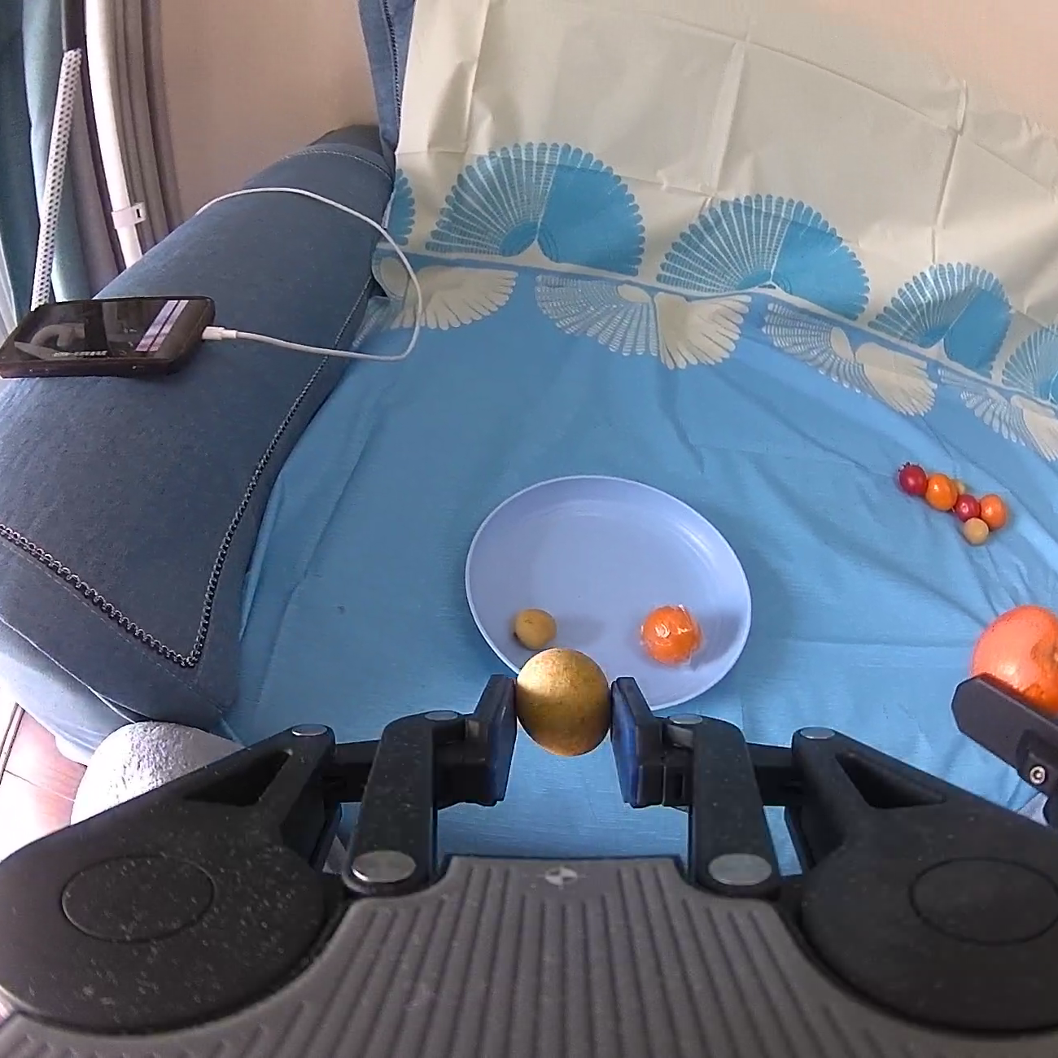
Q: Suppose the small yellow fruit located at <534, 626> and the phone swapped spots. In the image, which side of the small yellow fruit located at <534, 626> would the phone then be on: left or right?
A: right
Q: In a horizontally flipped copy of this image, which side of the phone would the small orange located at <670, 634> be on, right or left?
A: left
